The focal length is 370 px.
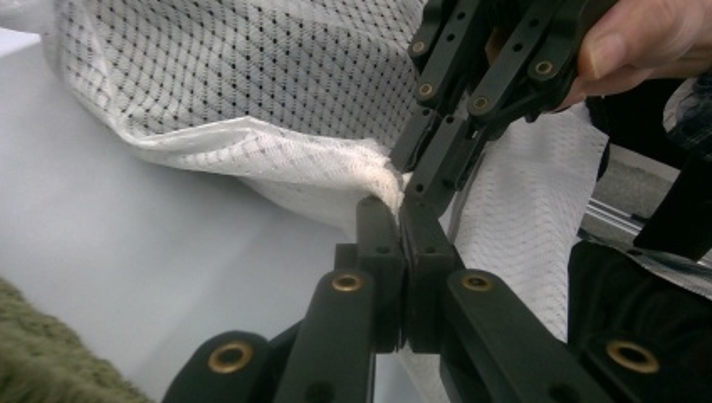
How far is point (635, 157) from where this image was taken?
133.3cm

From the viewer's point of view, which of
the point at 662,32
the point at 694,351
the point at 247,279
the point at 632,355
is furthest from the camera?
the point at 694,351

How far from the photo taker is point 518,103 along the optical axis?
0.131m

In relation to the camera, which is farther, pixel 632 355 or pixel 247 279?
pixel 247 279

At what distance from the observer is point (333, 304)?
6.6cm

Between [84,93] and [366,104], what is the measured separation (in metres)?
0.155

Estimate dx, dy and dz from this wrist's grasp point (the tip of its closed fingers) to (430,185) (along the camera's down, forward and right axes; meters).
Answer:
(-0.013, 0.006, 0.015)

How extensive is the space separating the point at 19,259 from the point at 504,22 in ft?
0.799

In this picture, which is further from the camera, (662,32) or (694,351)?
(694,351)

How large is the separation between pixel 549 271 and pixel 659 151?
140.2 centimetres

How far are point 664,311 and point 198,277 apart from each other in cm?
32.0

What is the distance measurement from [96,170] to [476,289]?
222 mm

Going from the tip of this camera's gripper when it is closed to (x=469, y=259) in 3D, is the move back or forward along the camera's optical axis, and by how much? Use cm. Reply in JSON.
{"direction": "forward", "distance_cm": 8.2}

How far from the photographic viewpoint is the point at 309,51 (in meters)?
0.196

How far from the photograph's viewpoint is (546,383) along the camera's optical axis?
0.048 m

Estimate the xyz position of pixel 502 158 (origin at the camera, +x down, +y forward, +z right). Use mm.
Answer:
(-30, 249, 100)

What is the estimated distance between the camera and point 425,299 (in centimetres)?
7.9

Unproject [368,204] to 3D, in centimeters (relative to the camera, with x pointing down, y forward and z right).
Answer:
(0.1, 11.0, 0.4)

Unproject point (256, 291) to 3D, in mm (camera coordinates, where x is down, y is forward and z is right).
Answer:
(42, 172, -47)

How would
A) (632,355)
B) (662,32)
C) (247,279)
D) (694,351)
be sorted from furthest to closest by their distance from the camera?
1. (694,351)
2. (247,279)
3. (662,32)
4. (632,355)

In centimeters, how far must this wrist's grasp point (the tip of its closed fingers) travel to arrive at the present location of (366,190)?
1.4

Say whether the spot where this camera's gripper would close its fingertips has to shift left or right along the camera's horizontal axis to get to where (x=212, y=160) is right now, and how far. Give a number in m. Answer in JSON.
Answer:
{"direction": "left", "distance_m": 0.066}

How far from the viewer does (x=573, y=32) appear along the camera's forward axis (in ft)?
0.402

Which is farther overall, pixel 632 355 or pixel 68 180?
pixel 68 180

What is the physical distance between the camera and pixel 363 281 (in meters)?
0.073

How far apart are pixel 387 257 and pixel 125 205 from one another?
6.83 inches

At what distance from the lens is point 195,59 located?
7.57 inches
